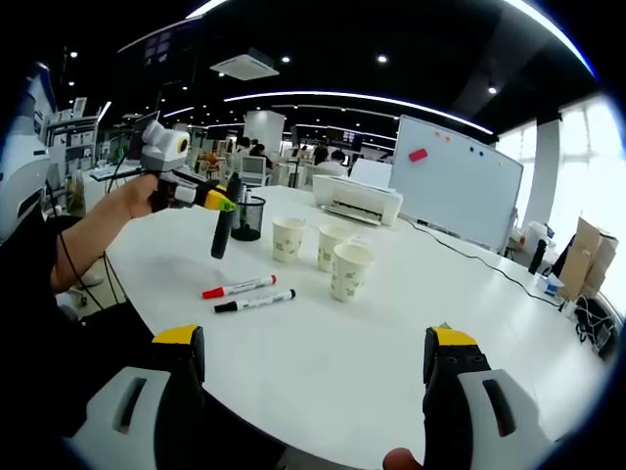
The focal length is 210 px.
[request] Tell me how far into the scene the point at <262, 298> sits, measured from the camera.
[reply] 0.300 m
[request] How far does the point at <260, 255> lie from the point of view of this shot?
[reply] 0.448 m
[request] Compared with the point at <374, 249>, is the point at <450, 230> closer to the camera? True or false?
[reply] False
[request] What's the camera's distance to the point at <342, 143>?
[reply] 3.133 m
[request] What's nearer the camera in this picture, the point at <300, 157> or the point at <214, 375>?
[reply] The point at <214, 375>
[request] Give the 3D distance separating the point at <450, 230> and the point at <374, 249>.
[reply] 0.802 m
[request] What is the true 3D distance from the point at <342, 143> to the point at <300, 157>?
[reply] 0.949 m
